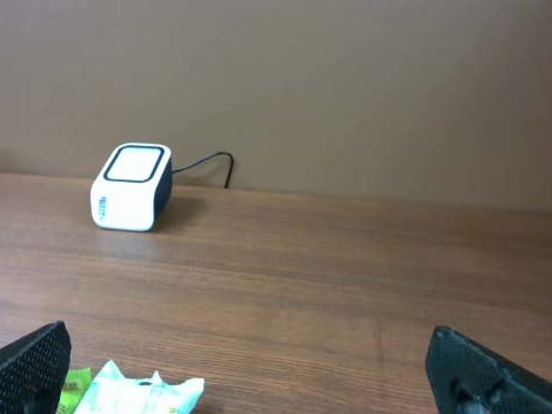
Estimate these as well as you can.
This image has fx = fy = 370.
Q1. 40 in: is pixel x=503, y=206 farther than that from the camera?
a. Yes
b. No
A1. b.

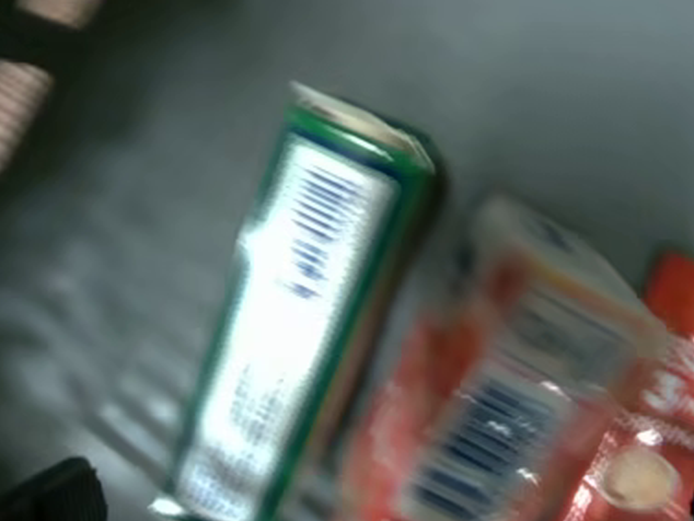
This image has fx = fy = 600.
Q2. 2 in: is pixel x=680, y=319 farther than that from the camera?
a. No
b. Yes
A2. b.

